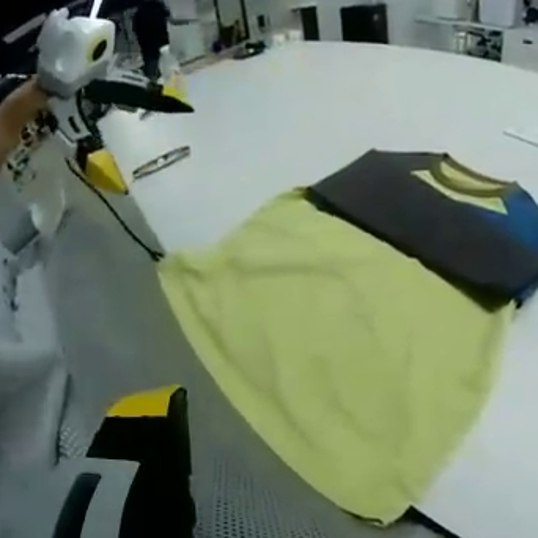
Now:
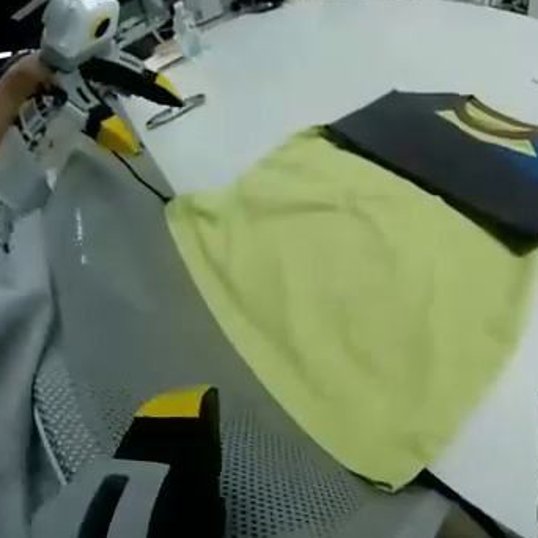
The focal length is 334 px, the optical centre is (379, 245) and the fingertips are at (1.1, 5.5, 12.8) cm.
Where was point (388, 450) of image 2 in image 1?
[377, 489]
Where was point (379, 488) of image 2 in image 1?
[370, 524]
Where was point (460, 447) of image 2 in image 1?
[441, 489]
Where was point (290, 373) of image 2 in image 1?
[281, 425]
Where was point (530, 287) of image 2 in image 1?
[501, 341]
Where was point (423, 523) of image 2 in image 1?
out of view
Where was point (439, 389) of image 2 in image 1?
[419, 437]
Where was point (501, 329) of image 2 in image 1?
[474, 381]
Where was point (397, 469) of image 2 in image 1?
[387, 505]
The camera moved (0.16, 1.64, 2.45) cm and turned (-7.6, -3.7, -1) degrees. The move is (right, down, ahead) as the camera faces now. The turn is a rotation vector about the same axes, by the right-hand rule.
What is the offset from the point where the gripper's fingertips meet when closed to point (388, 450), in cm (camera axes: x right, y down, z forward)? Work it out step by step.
Match in image 1: (377, 489)
Lens distortion: too large to triangulate
Depth ≈ 18.0 cm
Right of the camera ≈ 0.6 cm
Down from the camera ≈ 12.8 cm
From the fingertips = (right, down, depth) - fingertips = (0.6, 12.8, 18.0) - (1.1, 5.5, 12.8) = (-0.5, 7.3, 5.2) cm
Would the fingertips close on that exact spot? no
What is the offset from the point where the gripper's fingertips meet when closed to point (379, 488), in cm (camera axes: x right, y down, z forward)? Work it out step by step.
Match in image 1: (370, 524)
Lens distortion: too large to triangulate
Depth ≈ 15.5 cm
Right of the camera ≈ 0.0 cm
Down from the camera ≈ 14.1 cm
From the fingertips = (right, down, depth) - fingertips = (0.0, 14.1, 15.5) - (1.1, 5.5, 12.8) = (-1.1, 8.6, 2.7) cm
Would the fingertips close on that exact spot? no
